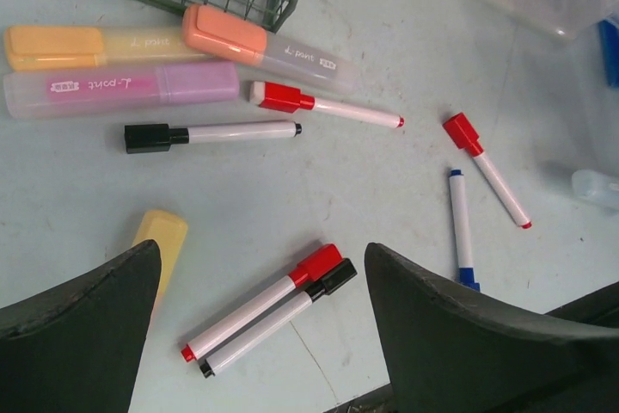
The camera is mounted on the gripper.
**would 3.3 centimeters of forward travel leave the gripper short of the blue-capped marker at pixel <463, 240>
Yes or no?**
yes

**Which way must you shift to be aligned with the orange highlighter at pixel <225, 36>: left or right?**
left

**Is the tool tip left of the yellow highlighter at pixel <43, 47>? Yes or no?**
no

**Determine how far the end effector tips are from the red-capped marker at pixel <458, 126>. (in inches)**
8.1 inches

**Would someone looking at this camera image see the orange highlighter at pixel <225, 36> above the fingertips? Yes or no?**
yes

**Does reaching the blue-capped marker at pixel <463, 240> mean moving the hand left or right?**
right

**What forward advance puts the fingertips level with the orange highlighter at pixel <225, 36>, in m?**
0.117 meters

